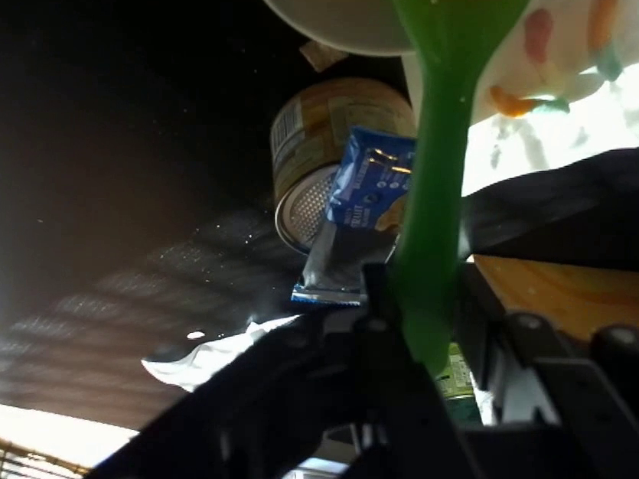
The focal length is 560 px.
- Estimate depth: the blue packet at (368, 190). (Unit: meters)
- 0.26 m.
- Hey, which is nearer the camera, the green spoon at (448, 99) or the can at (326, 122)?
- The green spoon.
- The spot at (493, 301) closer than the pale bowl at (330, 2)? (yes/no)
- Yes.
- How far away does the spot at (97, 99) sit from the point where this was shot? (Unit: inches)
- 12 in.
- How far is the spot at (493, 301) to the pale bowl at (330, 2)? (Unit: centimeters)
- 13 cm.
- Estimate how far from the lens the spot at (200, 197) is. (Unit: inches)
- 14 in.
